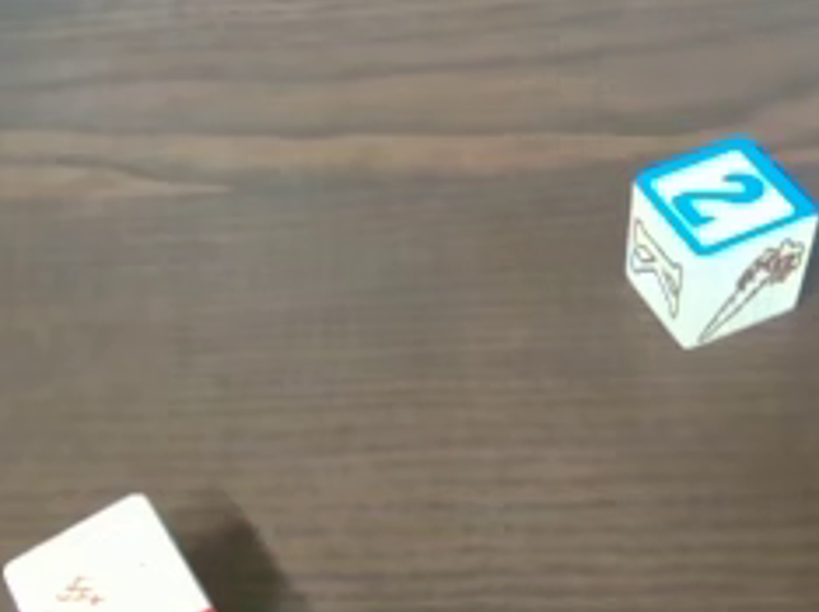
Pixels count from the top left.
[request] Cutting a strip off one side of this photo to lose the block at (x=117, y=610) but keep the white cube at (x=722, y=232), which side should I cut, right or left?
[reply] left
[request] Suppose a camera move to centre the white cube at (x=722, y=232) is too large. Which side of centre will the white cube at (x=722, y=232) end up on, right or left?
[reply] left
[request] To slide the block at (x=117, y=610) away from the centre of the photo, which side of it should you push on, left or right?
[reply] right
